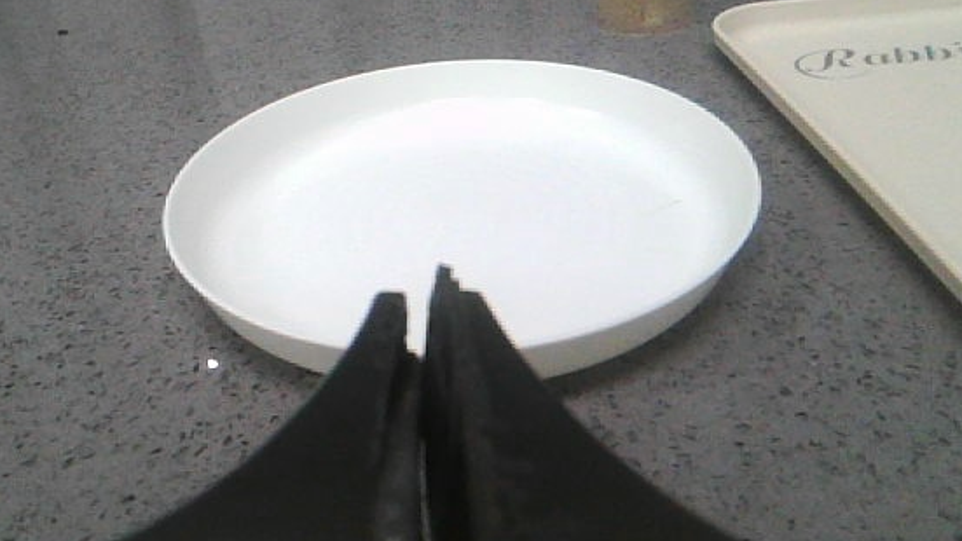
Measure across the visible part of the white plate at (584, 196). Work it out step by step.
Physical size: about 17.1 cm
Edge pixels: (164, 212), (753, 221)
Apparent size = sqrt((753 - 164)^2 + (221 - 212)^2) = 589 px
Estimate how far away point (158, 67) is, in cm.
44.4
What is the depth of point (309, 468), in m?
0.07
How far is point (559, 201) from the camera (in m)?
0.29
